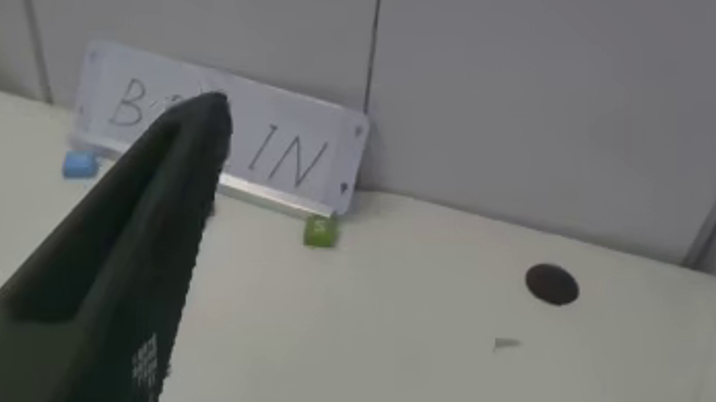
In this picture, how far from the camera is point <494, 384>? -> That's 619 millimeters.
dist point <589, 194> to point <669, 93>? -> Approximately 150 millimeters.
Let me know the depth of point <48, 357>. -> Looks like 79 millimeters.
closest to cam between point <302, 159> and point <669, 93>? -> The nearer one is point <669, 93>.
